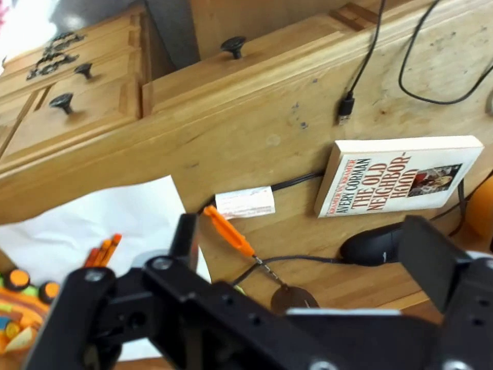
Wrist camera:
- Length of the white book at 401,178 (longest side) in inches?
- 7.1 inches
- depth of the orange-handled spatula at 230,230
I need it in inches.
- 18.0 inches
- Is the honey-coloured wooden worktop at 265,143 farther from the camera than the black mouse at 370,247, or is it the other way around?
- the black mouse
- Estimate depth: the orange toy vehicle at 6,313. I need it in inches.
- 17.5 inches
